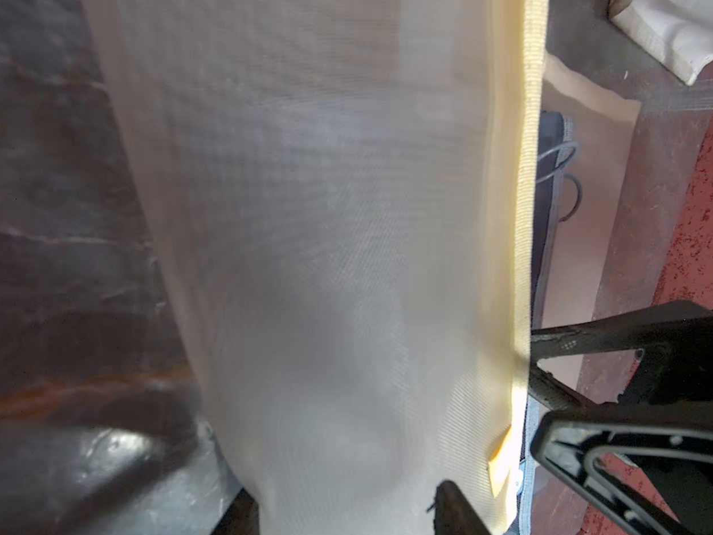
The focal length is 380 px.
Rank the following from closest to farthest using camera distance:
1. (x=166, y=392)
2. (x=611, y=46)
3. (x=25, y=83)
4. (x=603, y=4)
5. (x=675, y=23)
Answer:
(x=25, y=83) < (x=166, y=392) < (x=603, y=4) < (x=611, y=46) < (x=675, y=23)

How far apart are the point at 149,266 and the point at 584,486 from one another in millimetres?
126

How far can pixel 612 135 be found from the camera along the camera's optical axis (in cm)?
22.6

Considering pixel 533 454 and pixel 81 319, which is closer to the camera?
pixel 81 319

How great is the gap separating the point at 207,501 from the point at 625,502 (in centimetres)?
11.7

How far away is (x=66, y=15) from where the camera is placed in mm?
66

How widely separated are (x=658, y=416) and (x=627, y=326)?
5.5 centimetres

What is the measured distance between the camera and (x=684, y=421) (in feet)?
0.319

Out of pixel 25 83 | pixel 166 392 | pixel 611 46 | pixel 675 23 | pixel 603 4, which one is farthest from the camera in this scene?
pixel 675 23

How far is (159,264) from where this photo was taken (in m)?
0.084

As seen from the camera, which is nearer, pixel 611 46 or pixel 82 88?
pixel 82 88

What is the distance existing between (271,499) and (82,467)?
0.174 feet

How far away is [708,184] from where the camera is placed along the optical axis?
0.660 meters

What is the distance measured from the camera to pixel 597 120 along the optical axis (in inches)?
8.40

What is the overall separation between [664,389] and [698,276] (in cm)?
65.7

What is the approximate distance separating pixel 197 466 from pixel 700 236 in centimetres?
82.8

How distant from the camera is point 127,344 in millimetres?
82

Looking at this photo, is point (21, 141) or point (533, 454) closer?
point (21, 141)

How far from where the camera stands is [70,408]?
0.250 feet

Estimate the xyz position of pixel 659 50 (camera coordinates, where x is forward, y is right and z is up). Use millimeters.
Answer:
(324, 246, 165)

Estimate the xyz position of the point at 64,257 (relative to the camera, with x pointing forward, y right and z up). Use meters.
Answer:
(0.071, -0.055, 0.002)

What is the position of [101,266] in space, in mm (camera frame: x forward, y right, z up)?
(76, -51, 0)

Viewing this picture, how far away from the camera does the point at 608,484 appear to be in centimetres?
10.5
